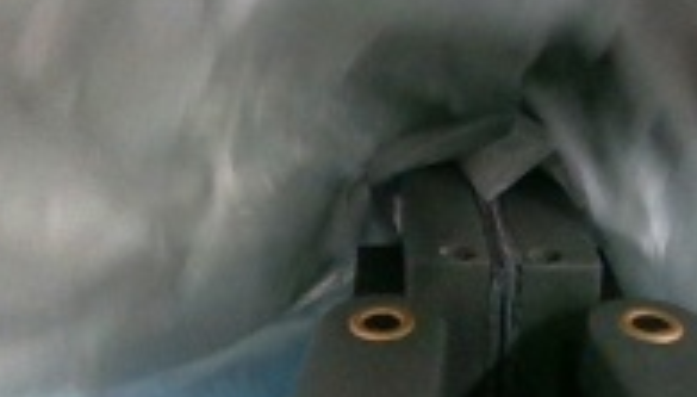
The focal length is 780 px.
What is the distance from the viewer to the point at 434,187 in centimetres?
10.6

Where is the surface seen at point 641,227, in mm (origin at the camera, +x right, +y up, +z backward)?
(38, -4, -98)

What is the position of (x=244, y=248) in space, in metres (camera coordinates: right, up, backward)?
(-0.013, -0.007, -0.103)

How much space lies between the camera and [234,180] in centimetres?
10.2

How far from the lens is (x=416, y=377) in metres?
0.071

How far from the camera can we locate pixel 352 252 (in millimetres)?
117

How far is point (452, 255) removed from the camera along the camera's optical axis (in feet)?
0.292

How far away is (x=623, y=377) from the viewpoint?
0.232ft

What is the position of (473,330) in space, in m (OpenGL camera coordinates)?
(0.014, -0.015, -0.088)

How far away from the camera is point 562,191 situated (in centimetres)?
10.6

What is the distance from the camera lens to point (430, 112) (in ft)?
0.378

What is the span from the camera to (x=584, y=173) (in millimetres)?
103
